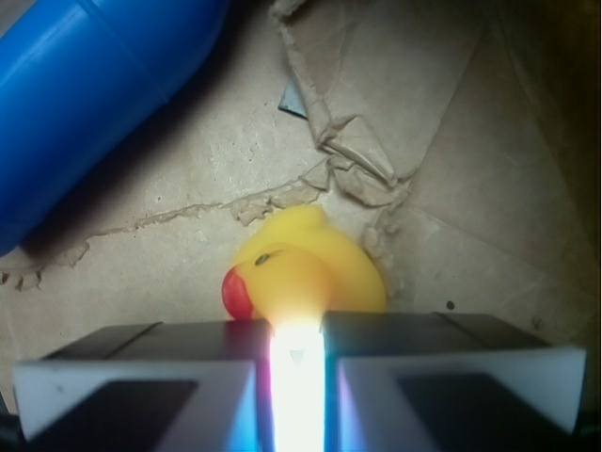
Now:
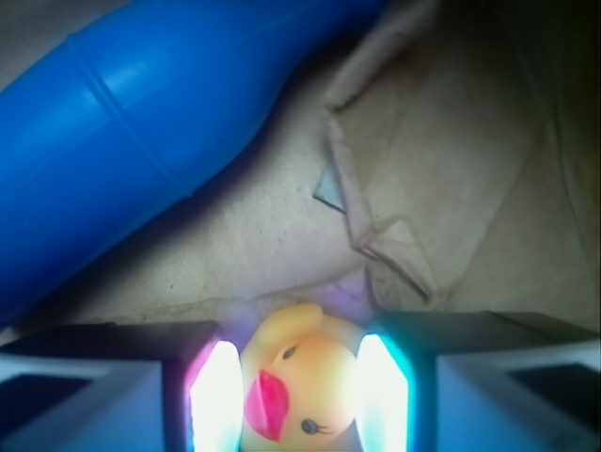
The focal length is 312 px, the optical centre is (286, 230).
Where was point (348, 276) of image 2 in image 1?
[313, 170]
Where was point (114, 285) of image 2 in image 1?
[109, 203]
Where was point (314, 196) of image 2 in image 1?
[279, 108]
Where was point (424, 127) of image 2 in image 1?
[374, 37]
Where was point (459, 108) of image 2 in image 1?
[405, 18]
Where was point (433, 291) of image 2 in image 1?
[393, 180]
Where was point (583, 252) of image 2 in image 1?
[542, 137]
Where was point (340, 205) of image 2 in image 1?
[303, 112]
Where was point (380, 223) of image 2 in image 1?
[337, 120]
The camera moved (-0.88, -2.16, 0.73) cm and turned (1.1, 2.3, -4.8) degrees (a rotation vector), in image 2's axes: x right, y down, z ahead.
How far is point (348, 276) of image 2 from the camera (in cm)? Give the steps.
Match in image 1: (313, 170)
Lens distortion: small
With the camera's turn undone = (313, 170) rotated by (-1.1, -2.3, 4.8) degrees = (305, 178)
Disparity in y = 178 - 276 = -98 px
Pixels from centre = 178 - 230 = -52 px
Depth = (focal length * move down - pixels from centre * move ahead) / disparity = (312 * (-2.16) - (-52) * 0.73) / (-98) = (-673.92 - (-37.96)) / (-98) = -635.96 / (-98) = 6.5 cm
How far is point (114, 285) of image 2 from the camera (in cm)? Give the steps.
Match in image 1: (109, 203)
Lens distortion: small
With the camera's turn undone = (109, 203) rotated by (-1.1, -2.3, 4.8) degrees = (95, 193)
Disparity in y = 193 - 285 = -92 px
Pixels from centre = 193 - 230 = -37 px
Depth = (focal length * move down - pixels from centre * move ahead) / disparity = (312 * (-2.16) - (-37) * 0.73) / (-92) = (-673.92 - (-27.01)) / (-92) = -646.91 / (-92) = 7.0 cm
